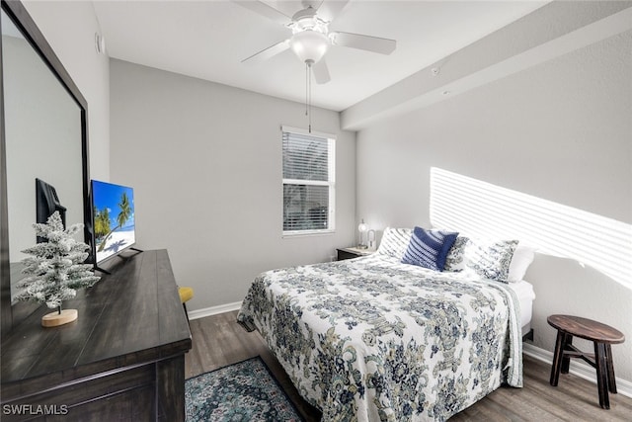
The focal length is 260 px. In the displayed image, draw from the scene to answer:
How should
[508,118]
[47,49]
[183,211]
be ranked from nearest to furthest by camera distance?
[47,49], [508,118], [183,211]

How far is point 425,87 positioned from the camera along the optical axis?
9.41 ft

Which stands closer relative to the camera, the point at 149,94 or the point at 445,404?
the point at 445,404

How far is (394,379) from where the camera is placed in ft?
4.33

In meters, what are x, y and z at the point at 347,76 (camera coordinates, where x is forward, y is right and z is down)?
(3.04, 0.36, -1.56)

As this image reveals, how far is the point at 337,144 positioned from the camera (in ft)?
13.8

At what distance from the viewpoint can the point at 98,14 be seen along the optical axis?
2025 mm

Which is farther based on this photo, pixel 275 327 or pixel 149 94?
pixel 149 94

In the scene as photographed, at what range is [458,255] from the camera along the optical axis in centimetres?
254

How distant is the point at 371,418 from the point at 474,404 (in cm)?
106

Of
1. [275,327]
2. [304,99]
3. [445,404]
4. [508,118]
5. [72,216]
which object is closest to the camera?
[72,216]

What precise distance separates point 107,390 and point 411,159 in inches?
139

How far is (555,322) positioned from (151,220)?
12.3 feet

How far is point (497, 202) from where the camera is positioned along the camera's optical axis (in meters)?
2.61

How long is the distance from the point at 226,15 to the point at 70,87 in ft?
4.20

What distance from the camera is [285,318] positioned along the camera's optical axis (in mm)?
1786

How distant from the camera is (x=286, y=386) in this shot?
193 centimetres

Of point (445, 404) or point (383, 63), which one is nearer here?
point (445, 404)

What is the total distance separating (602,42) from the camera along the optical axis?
1955mm

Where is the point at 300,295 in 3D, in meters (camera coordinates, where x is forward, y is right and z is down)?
(1.89, -0.11, 0.61)

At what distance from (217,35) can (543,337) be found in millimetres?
3889

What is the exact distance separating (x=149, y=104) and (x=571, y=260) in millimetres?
4254

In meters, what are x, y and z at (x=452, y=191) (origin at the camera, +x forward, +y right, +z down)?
(2.99, 1.57, -0.23)
